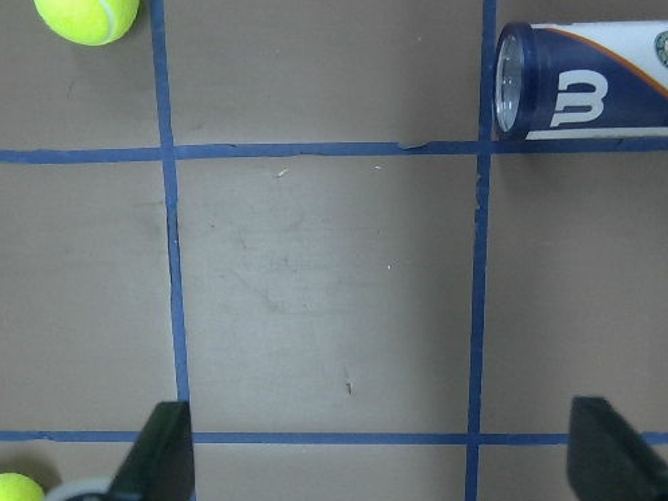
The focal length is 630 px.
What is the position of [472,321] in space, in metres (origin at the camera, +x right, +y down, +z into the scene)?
(0.110, 0.057, 0.498)

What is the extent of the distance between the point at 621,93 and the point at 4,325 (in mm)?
490

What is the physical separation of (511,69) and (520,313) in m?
0.191

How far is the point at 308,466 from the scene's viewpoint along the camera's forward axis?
1.736 ft

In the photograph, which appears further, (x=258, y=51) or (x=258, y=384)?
(x=258, y=384)

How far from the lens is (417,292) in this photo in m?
0.495

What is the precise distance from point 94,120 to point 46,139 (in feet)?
0.135

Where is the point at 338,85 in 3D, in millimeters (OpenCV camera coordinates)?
(3, -122, 465)

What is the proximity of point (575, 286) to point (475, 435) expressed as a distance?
14.7 centimetres

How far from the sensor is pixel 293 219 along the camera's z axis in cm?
48.7

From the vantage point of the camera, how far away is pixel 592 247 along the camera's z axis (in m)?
0.482

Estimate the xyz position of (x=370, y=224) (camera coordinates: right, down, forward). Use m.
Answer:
(0.028, -0.020, 0.485)

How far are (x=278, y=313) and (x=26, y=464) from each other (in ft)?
0.856

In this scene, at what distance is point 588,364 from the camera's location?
501 mm

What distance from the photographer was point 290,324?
50.4 cm

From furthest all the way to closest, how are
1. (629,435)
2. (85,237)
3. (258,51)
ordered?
(85,237), (258,51), (629,435)

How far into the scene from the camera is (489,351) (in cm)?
50.2

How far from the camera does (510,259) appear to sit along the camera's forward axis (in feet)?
1.597

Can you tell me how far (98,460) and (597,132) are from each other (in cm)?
46.9

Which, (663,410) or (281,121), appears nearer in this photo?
(281,121)

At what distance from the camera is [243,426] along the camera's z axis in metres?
0.524

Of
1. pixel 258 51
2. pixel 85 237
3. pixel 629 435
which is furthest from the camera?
pixel 85 237
